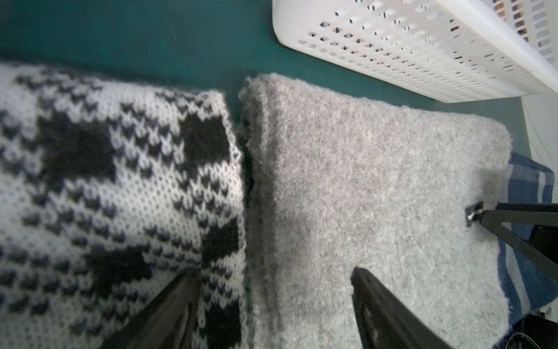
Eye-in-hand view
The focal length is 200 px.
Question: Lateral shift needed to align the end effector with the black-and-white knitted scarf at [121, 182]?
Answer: Left: 58 millimetres

